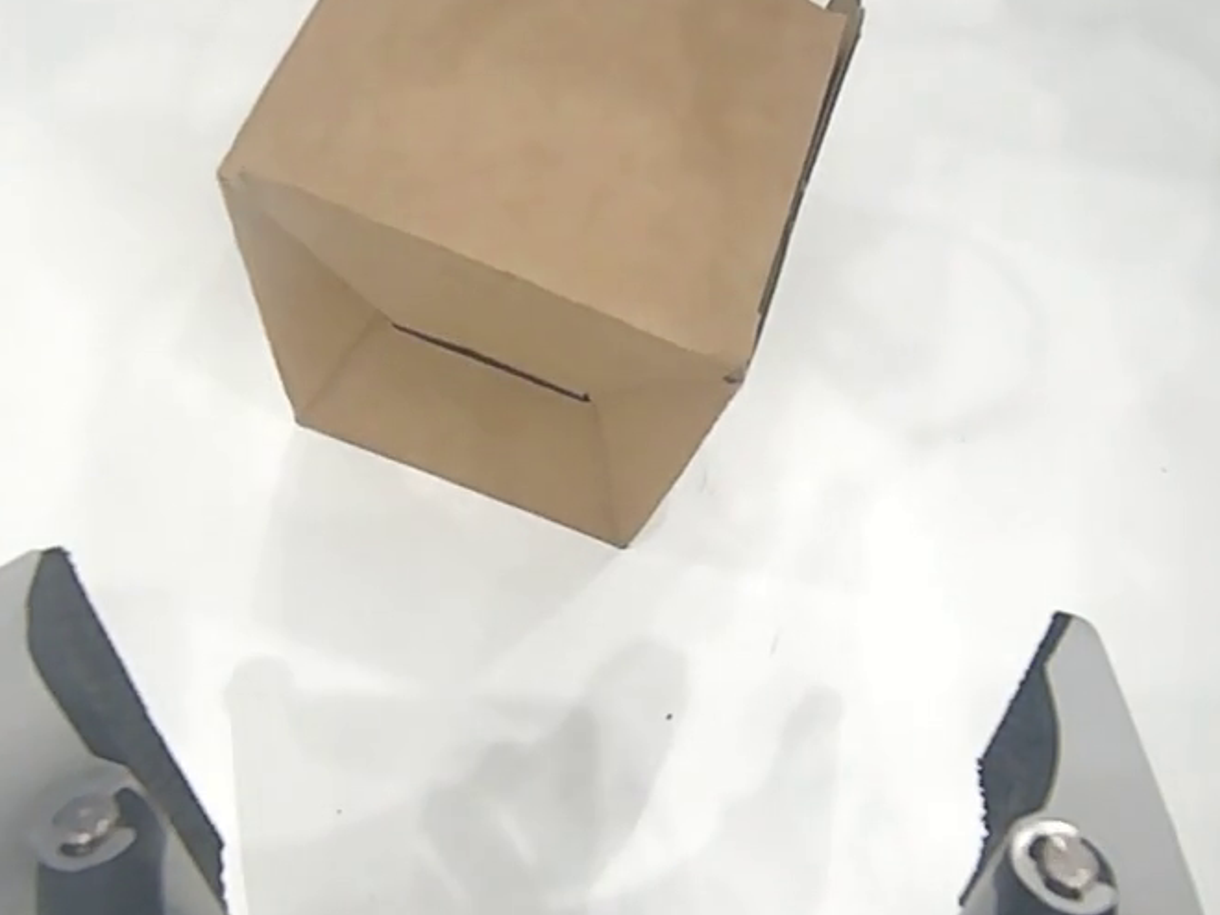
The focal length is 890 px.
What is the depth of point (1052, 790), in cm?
9.4
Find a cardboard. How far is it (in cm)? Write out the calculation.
Pixel: (520, 169)
Endpoints: (287, 51), (777, 272)
Size in the image = sqrt((777 - 287)**2 + (272 - 51)**2) = 538 px
Real size ~ 8.1 cm
Distance from the camera = focal length * real size / size in the image = 890 * 8.1 / 538 = 13.4 cm
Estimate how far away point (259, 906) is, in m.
0.17
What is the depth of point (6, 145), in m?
0.20
